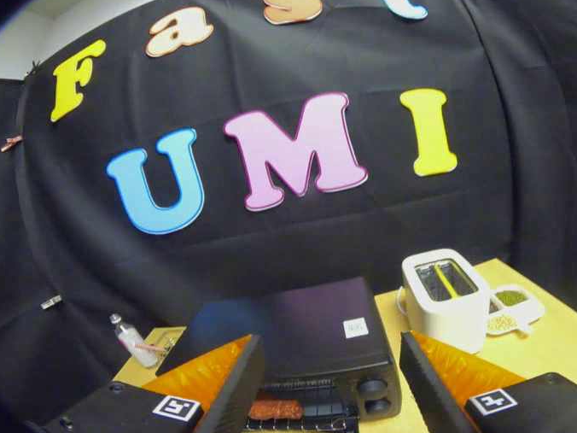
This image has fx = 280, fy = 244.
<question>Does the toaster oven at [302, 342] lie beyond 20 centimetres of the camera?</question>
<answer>Yes</answer>
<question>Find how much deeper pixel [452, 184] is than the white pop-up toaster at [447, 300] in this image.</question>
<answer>Depth difference is 41.1 centimetres.</answer>
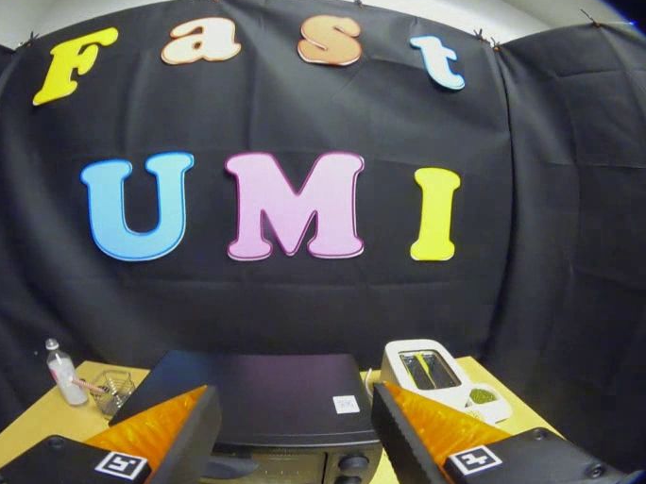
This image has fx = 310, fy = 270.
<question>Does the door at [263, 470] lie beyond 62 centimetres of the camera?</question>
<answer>No</answer>
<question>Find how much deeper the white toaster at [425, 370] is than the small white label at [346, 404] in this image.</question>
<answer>Depth difference is 14.4 centimetres.</answer>
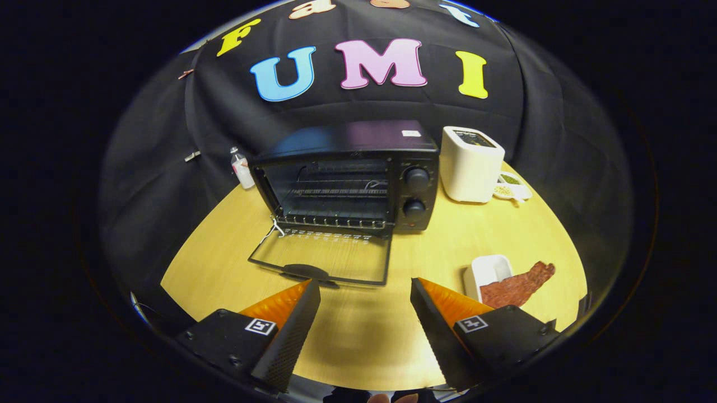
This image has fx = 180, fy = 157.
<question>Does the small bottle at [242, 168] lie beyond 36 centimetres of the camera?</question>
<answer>Yes</answer>
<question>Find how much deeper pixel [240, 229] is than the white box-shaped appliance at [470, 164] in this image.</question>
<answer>Depth difference is 10.3 centimetres.</answer>
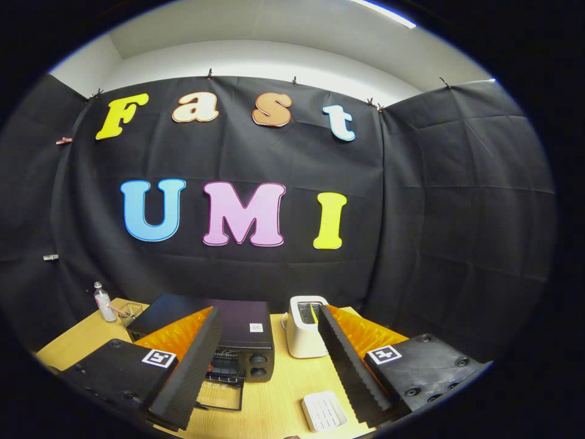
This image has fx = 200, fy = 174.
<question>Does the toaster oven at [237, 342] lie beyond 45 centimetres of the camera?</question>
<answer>No</answer>
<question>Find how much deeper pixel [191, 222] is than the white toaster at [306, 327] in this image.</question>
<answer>Depth difference is 32.5 centimetres.</answer>
